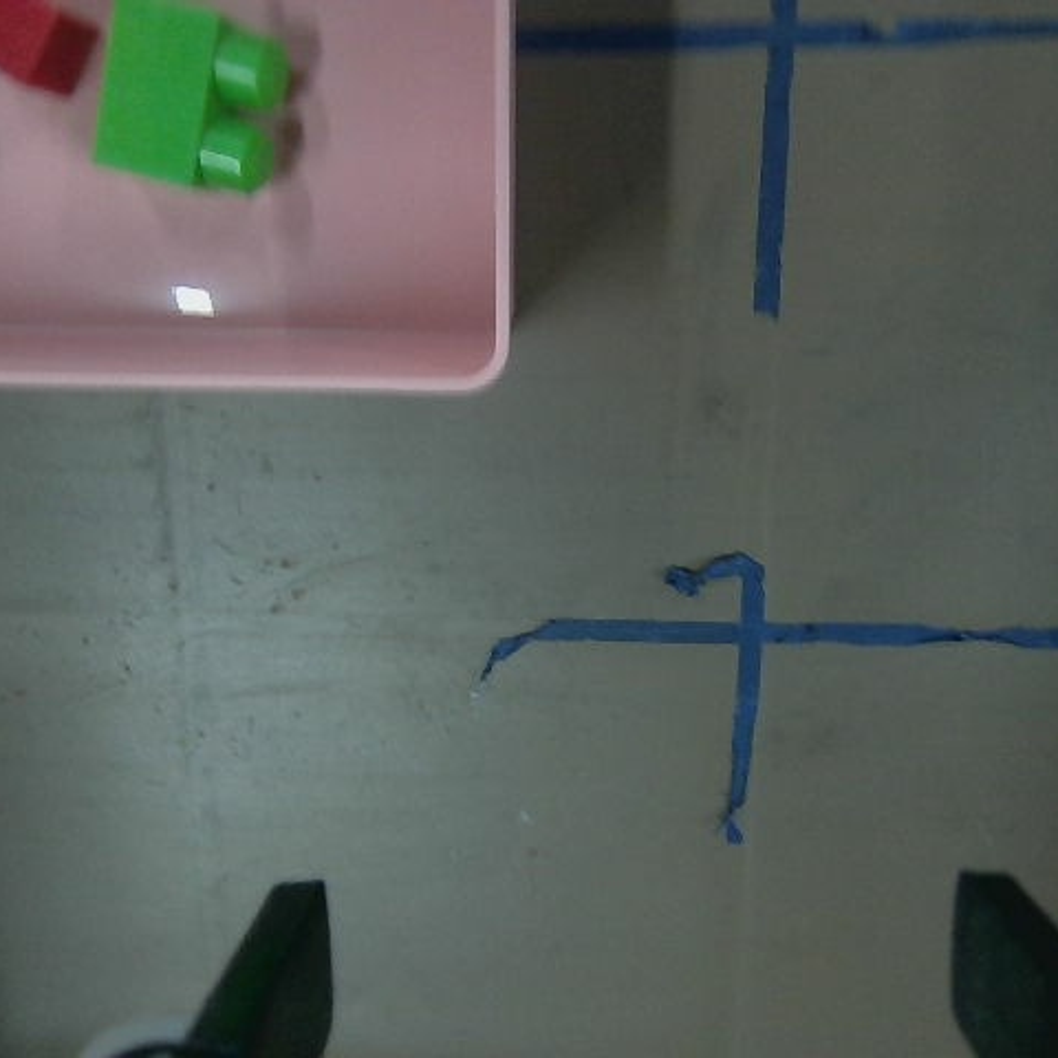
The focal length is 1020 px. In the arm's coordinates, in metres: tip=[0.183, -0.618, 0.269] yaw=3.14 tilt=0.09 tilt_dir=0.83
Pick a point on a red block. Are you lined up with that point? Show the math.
Red block: pixel (34, 42)
Where the gripper would land: (633, 558)
Error right in the picture ≈ -0.214 m
Error up in the picture ≈ 0.203 m
Picture right, in the arm's axes = (cos(yaw), sin(yaw)) = (cos(3.14), sin(3.14)) = (-1.000, 0.002)
Picture up, in the arm's axes = (-sin(yaw), cos(yaw)) = (-0.002, -1.000)
Move = error right × picture right + error up × picture up = -0.214 × (-1.000, 0.002) + 0.203 × (-0.002, -1.000) = (0.214, -0.203) m
Goal = tip + move = (0.183, -0.618) + (0.214, -0.203) = (0.397, -0.821) m
Distance to move = √(0.214² + (-0.203)²) = 0.295 m
Lined up (within 0.02 m)? 0.295 ≥ 0.02, so no
